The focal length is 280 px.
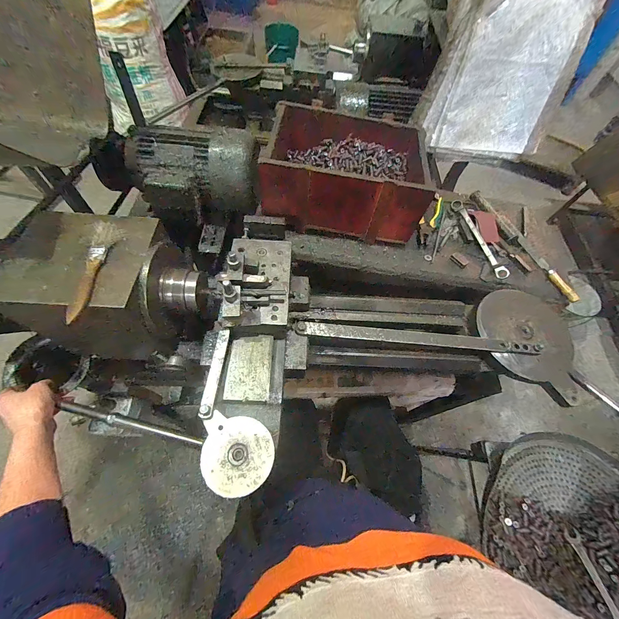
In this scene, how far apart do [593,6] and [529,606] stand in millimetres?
966

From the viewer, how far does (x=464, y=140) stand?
0.71m

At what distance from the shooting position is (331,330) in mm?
514

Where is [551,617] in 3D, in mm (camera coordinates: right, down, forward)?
(163, 208, 189)

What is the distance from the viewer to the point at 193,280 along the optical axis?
431mm

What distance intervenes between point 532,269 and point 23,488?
0.98 meters

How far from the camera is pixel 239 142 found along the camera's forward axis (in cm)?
58.8

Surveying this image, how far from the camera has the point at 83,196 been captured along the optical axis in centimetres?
60.9

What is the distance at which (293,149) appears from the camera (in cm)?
72.5

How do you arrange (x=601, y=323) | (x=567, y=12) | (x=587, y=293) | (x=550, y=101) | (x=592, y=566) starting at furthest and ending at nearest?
(x=601, y=323) → (x=587, y=293) → (x=550, y=101) → (x=567, y=12) → (x=592, y=566)

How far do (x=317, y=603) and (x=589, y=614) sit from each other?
61.7 centimetres

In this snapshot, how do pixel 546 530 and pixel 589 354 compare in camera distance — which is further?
pixel 589 354

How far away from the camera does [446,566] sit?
230 mm

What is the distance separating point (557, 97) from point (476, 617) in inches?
38.62

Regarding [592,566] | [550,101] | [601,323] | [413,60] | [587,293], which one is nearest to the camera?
[592,566]

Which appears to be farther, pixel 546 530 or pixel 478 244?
pixel 478 244

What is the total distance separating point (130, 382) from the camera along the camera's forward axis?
61.7 centimetres

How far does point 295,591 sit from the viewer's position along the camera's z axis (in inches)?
8.67

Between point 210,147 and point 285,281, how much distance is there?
0.34 m

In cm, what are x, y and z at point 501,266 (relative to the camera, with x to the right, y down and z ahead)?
(44.0, -9.8, 64.2)

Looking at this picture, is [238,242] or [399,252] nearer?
[238,242]

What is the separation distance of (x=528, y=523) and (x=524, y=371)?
29.1 cm

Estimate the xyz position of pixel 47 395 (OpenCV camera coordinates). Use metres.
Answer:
(-0.395, 0.131, 0.423)
